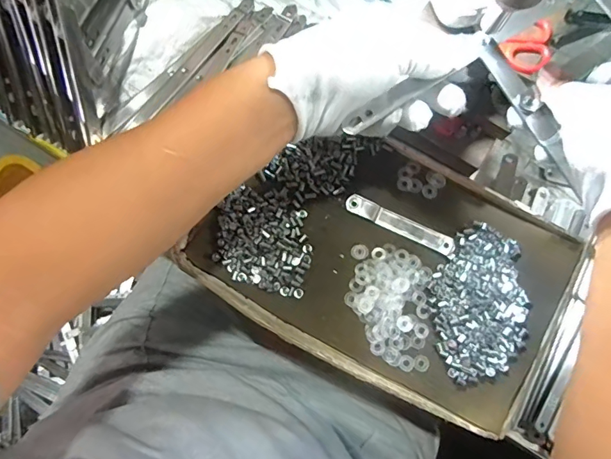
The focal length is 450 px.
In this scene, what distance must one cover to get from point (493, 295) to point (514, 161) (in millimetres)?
164

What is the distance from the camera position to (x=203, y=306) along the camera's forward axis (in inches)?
22.06

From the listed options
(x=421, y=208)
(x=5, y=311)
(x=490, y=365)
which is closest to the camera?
(x=5, y=311)

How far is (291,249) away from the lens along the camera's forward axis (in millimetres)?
382

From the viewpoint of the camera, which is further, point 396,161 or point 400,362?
point 396,161

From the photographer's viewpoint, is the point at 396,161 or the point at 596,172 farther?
the point at 396,161

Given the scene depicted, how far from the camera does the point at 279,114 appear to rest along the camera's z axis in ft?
0.898

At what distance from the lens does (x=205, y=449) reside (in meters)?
0.314

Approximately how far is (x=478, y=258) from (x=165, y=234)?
0.257m

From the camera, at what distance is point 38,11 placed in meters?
0.384

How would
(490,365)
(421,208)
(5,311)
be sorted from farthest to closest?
(421,208)
(490,365)
(5,311)

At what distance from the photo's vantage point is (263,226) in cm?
38.1

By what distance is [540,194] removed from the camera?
45.8 cm

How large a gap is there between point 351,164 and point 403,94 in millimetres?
94

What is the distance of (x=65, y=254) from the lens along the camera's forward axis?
0.848ft

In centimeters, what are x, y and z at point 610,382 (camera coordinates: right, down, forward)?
(16.2, 8.1, 23.8)

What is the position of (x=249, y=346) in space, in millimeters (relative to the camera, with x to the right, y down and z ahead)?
(-67, 140, 535)

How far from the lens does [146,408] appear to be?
1.235 feet

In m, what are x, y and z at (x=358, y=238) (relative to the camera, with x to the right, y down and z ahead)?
(0.046, 0.008, 0.389)

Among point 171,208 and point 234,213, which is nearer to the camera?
point 171,208

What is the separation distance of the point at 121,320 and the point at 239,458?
0.301 metres

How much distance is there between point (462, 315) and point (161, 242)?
24.6cm

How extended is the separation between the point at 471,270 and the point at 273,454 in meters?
0.218
